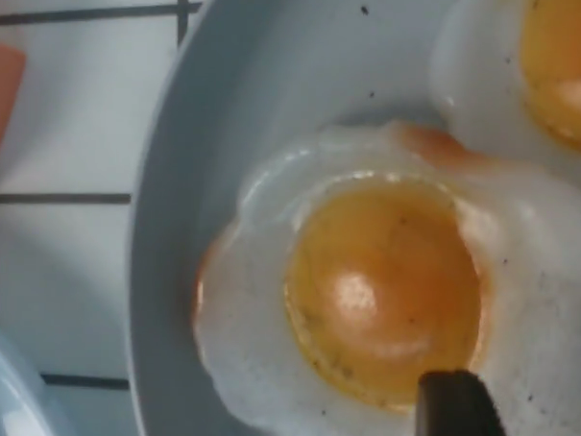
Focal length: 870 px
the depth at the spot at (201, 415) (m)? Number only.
0.176
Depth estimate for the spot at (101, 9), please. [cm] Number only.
18.8
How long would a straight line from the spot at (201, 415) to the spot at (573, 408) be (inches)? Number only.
2.8
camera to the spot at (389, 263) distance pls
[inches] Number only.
6.0
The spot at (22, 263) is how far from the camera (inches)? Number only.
7.6
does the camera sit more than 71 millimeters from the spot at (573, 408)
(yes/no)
yes
